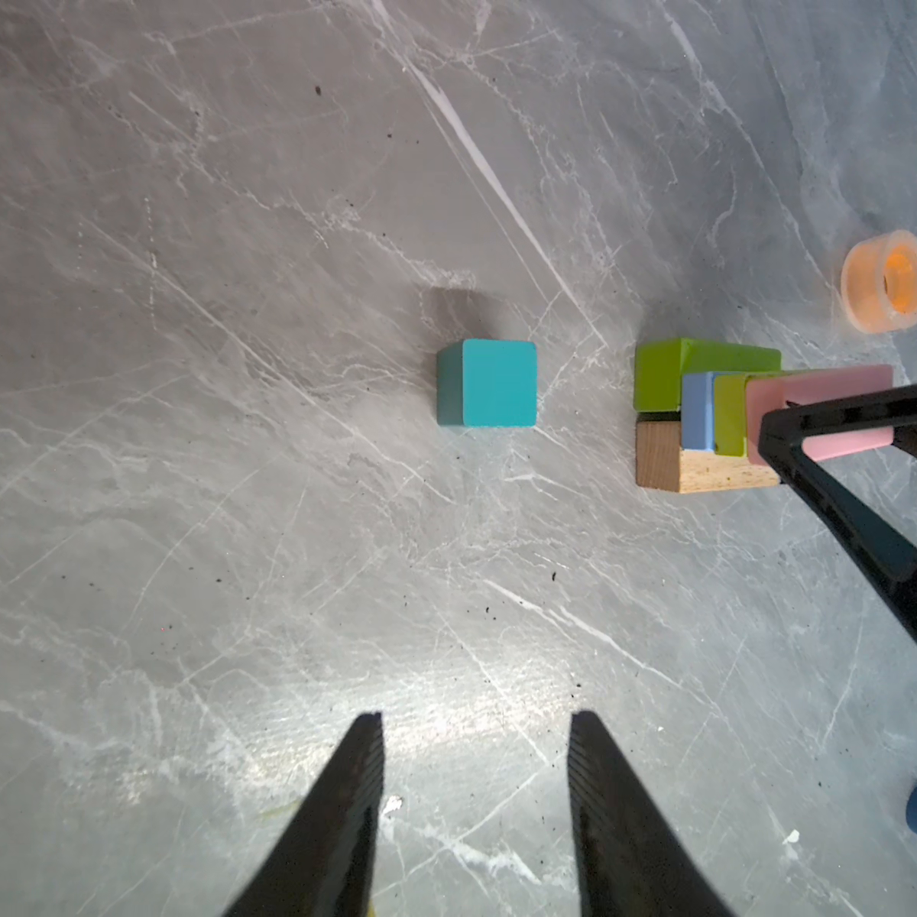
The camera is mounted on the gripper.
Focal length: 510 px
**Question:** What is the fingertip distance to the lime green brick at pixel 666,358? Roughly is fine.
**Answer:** 181 millimetres

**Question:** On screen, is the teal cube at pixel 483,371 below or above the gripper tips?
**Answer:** above

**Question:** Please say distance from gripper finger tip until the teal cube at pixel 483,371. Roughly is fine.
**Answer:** 119 millimetres

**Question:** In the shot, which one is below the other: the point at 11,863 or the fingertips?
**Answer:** the point at 11,863

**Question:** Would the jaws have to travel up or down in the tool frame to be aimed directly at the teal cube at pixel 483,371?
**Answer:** up

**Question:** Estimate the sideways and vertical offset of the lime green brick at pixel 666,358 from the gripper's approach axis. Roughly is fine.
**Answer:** right 86 millimetres, up 20 millimetres

